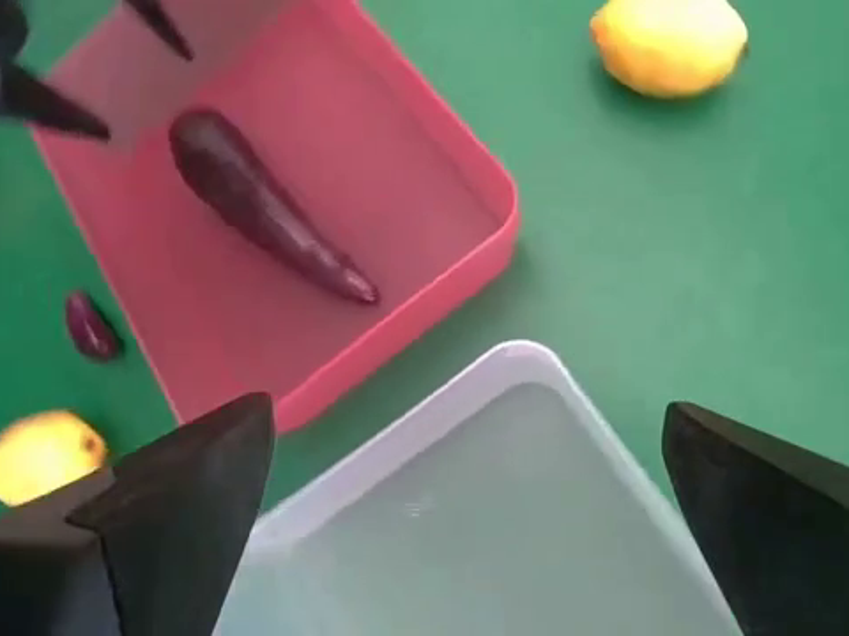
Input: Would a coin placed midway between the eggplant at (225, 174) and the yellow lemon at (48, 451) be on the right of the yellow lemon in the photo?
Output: yes
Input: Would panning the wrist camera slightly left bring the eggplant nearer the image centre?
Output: yes
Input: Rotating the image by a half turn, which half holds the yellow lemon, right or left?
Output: right
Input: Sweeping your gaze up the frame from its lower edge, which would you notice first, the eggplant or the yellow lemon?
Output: the yellow lemon
